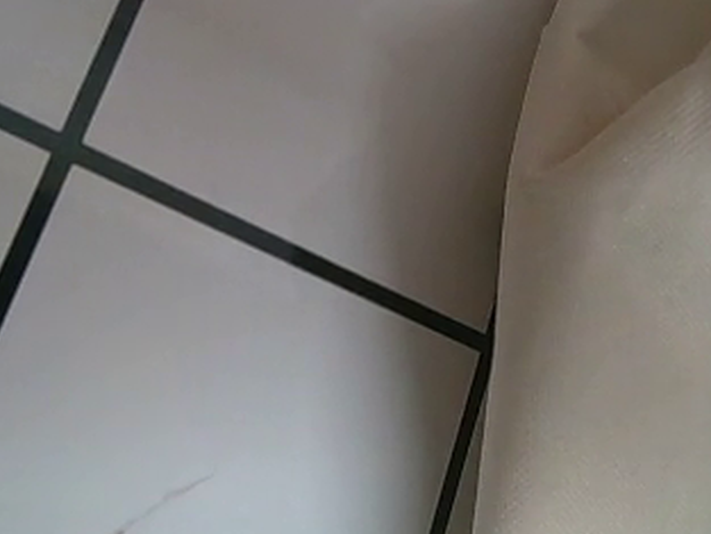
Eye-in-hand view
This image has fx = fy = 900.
What's the camera's distance to the point at (91, 17)? -> Approximately 15.3 cm.
Estimate the camera's range to the point at (80, 319). -> The depth is 15.1 cm.
Using depth, how far is the point at (275, 187) from the point at (91, 17)? -> Somewhere around 4.6 cm.
